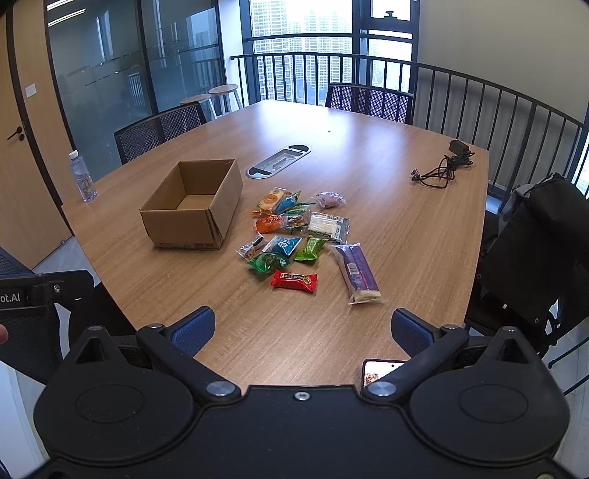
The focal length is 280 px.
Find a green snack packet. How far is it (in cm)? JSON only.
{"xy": [267, 261], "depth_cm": 44.6}
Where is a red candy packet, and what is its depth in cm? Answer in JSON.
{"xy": [281, 280], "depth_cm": 44.2}
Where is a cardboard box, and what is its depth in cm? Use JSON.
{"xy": [189, 212], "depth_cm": 45.0}
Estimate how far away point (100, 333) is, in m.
0.07
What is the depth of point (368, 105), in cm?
121.6
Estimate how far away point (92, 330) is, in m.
0.07
